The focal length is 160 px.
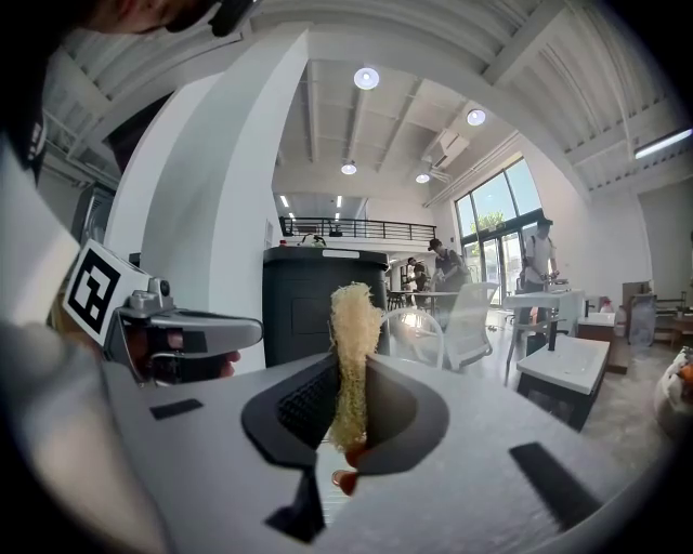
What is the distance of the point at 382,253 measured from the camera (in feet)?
2.00

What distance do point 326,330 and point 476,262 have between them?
6.42 m

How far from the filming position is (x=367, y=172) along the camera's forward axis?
602.0 cm

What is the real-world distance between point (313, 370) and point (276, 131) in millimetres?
713

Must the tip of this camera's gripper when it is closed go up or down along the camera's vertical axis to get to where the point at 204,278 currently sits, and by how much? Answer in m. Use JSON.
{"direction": "up", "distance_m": 0.039}

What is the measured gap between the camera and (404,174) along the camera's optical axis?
20.338 feet

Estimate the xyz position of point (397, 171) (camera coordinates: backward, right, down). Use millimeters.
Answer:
(-6131, 2013, -4189)

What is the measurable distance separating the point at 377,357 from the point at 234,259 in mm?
342

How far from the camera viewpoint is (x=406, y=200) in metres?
6.63

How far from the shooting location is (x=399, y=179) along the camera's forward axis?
6357 millimetres

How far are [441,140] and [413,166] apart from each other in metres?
1.85

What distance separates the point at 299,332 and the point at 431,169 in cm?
701.3

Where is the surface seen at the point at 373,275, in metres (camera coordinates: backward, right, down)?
(-0.652, 0.091, 0.022)

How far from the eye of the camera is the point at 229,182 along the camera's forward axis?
0.25 m

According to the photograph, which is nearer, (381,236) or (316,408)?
(316,408)

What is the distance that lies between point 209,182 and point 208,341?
292 millimetres

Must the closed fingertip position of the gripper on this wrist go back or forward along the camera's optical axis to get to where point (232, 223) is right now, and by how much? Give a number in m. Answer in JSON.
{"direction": "forward", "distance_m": 0.175}

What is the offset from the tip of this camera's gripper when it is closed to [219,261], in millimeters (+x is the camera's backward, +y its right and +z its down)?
(-138, -228, -68)

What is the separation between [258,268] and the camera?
0.43 meters

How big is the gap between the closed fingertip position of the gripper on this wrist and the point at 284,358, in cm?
51.3

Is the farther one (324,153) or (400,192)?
(400,192)

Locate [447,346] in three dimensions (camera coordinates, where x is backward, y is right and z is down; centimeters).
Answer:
(-87.3, 61.0, 48.4)

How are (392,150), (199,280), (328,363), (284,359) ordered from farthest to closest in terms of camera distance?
(392,150) → (284,359) → (199,280) → (328,363)

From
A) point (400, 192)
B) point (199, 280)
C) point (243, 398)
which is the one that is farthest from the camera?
point (400, 192)

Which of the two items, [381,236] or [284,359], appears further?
[381,236]

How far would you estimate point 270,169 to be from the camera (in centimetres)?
46.2

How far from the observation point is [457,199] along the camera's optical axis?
5546mm
